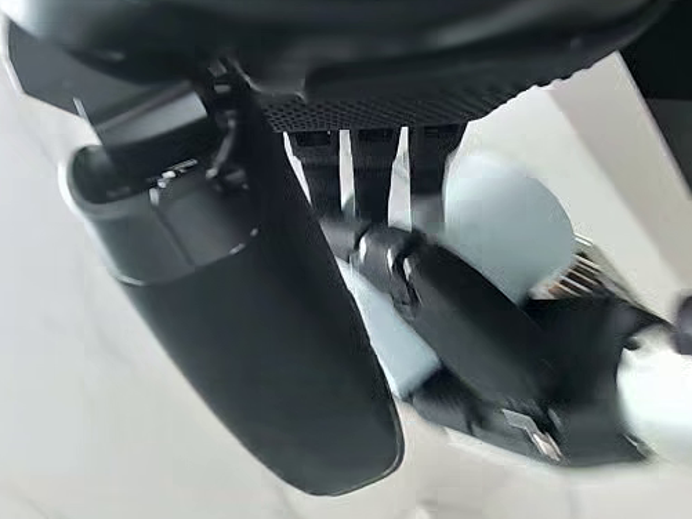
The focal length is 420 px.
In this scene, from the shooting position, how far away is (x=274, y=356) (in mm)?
73

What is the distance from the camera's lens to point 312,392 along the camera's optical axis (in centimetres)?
7.9

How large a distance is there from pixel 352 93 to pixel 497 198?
0.448 ft

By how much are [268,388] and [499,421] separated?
0.402 feet

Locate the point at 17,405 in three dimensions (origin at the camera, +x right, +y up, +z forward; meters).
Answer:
(-0.361, -0.160, 0.459)

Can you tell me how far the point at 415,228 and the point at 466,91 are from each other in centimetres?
9.9

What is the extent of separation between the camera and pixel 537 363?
0.157 meters

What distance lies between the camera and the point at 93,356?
48.5cm

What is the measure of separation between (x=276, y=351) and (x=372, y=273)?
0.301ft

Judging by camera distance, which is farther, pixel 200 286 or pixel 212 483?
pixel 212 483

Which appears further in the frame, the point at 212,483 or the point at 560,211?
the point at 212,483

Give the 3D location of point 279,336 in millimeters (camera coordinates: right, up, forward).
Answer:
(-11, -13, 71)

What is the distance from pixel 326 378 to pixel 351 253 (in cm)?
9.1

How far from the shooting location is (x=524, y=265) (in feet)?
0.599

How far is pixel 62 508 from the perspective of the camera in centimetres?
48.1

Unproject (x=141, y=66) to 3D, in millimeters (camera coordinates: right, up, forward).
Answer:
(-26, 25, 54)

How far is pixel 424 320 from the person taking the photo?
0.157m

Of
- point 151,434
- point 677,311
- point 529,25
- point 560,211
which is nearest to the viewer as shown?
point 529,25

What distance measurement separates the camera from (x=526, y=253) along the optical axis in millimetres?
183

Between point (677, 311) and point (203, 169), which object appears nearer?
point (203, 169)

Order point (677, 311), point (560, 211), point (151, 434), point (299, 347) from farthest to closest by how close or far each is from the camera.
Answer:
point (151, 434), point (560, 211), point (677, 311), point (299, 347)

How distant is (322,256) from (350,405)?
1.25 inches

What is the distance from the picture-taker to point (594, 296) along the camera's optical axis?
168 mm
